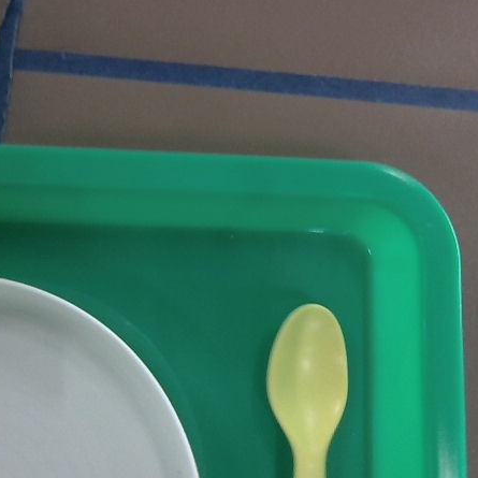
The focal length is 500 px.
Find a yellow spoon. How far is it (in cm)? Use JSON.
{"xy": [307, 362], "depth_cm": 20.4}
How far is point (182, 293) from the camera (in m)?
0.212
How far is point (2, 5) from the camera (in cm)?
22.8
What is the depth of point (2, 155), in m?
0.184
